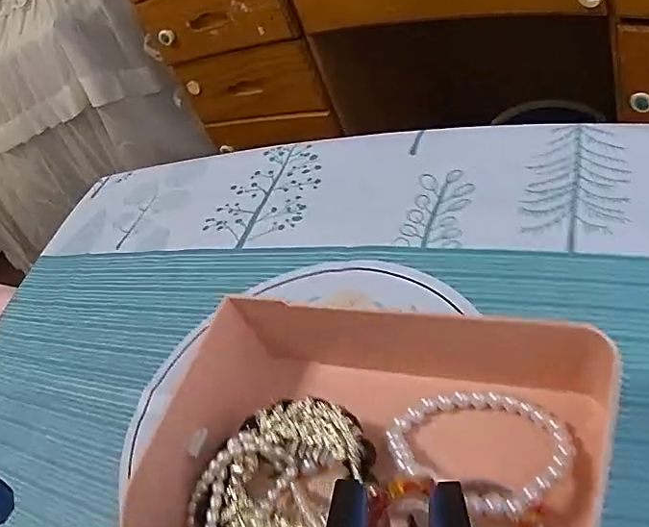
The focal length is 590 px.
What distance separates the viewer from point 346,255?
39.3cm

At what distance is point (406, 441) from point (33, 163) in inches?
74.58

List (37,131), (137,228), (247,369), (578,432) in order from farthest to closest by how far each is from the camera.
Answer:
1. (37,131)
2. (137,228)
3. (247,369)
4. (578,432)

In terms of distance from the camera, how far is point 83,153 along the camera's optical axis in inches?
64.71

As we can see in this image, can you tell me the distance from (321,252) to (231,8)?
3.253 feet

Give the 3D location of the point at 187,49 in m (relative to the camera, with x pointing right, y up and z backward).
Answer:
(-0.333, 0.518, -1.346)

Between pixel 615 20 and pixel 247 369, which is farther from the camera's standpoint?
pixel 615 20

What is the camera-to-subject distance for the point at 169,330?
0.411 metres

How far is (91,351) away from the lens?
43.0 centimetres

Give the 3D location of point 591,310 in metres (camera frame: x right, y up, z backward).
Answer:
(0.138, -0.022, -0.288)

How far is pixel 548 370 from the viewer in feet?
0.825

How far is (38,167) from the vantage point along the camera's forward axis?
1.808 m

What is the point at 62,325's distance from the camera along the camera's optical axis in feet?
1.561

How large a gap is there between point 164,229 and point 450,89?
818 mm

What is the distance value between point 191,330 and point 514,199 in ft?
0.763

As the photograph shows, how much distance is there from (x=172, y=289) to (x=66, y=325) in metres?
0.112

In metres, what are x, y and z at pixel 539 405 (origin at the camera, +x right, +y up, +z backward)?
(0.099, -0.064, -0.257)

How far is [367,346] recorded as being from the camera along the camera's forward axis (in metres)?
0.292

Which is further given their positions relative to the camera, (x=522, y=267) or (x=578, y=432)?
(x=522, y=267)

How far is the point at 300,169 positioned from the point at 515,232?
21.0cm

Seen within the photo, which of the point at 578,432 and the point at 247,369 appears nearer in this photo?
the point at 578,432

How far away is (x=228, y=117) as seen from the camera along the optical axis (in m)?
1.450

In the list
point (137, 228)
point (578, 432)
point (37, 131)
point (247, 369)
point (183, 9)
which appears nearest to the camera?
point (578, 432)
